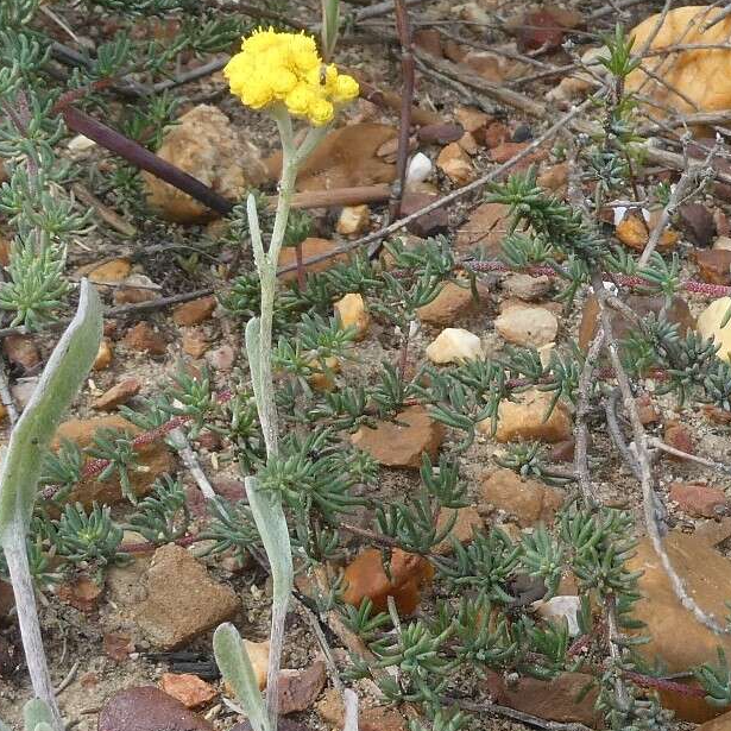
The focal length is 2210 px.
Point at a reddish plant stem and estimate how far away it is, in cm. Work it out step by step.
Pixel: (143, 158)
Edge pixels: (60, 107), (235, 213)
Apparent size = √((235 - 60)² + (213 - 107)²) = 205 px
True size ≈ 4.2 cm
Depth = focal length × true size / apparent size = 2210 × 4.2 / 205 = 45.3 cm
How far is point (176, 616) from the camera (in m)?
0.404
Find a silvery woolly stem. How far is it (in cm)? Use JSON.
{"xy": [268, 445], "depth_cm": 34.0}
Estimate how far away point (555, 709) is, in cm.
38.2
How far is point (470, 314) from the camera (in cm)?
46.0
